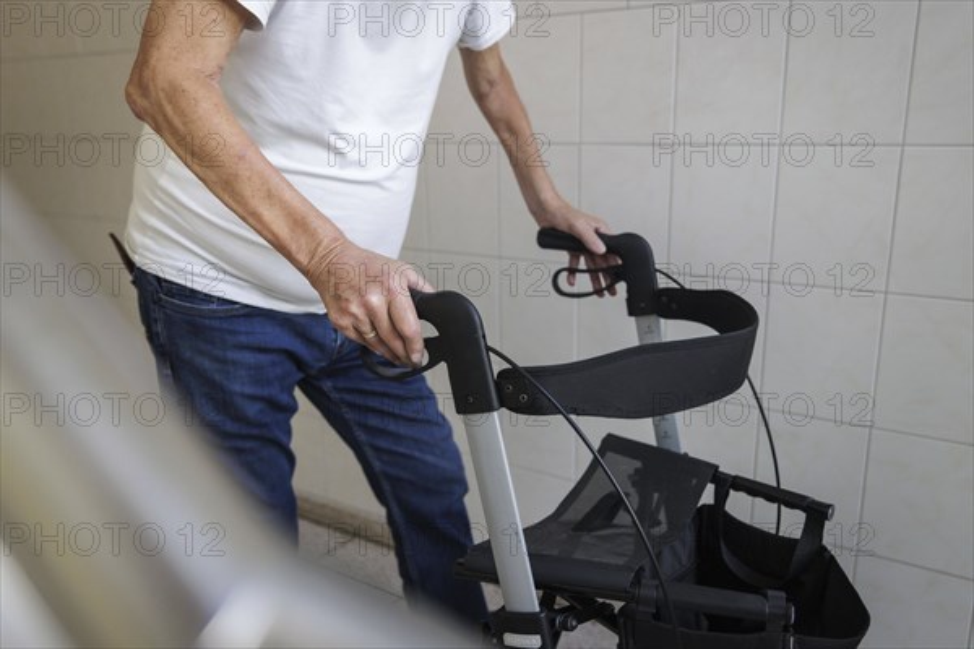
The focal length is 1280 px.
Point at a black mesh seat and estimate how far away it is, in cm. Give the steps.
Position in the image: (607, 529)
Edge pixels: (461, 575), (715, 468)
Size in the image = sqrt((715 - 461)^2 + (575 - 468)^2) = 276 px
Actual size ≈ 34.9 cm
Distance = focal length * actual size / size in the image = 1280 * 34.9 / 276 = 161.9 cm
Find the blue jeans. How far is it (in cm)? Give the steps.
Position in the image: (348, 396)
Edge pixels: (133, 276), (484, 604)
Size in the image = sqrt((484 - 133)^2 + (604 - 276)^2) = 480 px
Actual size ≈ 68.2 cm
Distance = focal length * actual size / size in the image = 1280 * 68.2 / 480 = 181.9 cm
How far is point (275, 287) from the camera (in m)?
1.71
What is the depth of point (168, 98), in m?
1.44
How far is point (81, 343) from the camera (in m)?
0.88
